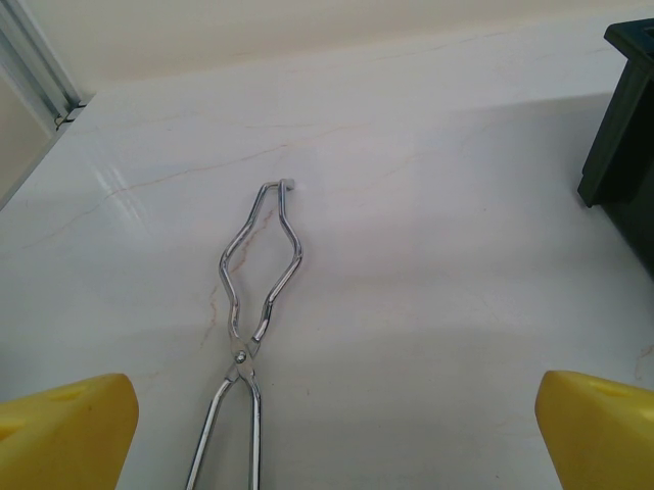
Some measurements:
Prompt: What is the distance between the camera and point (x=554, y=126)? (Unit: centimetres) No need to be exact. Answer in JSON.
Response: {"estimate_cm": 26}

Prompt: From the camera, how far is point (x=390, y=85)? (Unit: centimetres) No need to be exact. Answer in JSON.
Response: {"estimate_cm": 33}

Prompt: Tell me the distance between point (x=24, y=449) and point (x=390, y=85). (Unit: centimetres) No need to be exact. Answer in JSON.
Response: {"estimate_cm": 33}

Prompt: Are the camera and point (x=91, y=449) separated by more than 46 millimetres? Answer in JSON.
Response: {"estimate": true}

